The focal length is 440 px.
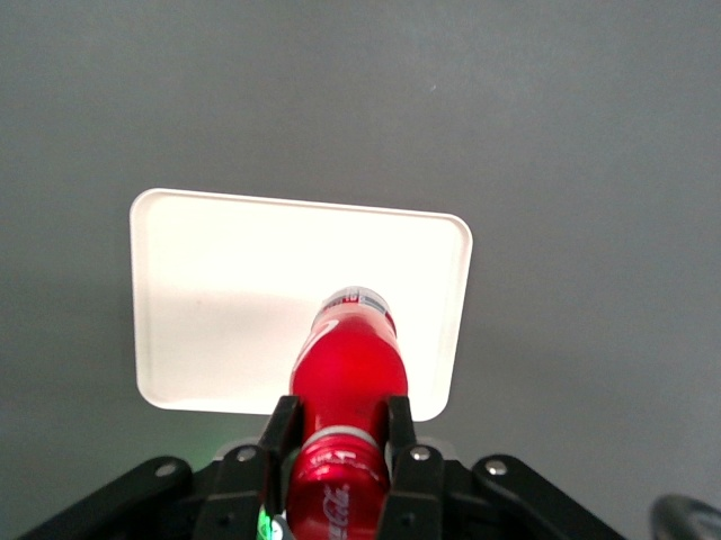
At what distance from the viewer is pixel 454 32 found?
1.468 ft

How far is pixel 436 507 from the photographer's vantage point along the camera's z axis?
0.082 meters

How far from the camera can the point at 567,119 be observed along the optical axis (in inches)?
18.87

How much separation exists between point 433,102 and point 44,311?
1.606 ft

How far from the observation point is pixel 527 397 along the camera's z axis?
0.556 metres

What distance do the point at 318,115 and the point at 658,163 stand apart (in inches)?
15.53

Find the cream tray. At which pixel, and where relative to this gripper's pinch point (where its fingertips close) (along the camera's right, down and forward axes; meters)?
(213, 304), offset (-0.165, -0.015, 0.342)

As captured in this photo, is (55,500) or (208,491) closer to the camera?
(208,491)

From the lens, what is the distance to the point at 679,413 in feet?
1.907

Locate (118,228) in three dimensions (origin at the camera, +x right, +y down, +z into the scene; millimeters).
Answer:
(-268, -46, 469)

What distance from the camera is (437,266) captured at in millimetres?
506

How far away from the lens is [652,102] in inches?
18.97

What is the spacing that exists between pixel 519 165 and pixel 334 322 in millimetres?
374

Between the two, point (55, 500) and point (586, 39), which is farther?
point (55, 500)

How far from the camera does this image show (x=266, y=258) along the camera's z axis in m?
0.489

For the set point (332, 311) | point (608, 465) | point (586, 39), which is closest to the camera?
point (332, 311)

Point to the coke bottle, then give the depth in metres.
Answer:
(348,370), 0.158 metres

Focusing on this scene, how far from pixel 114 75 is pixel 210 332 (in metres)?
0.287

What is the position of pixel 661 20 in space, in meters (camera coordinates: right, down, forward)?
(0.318, -0.269, 0.461)
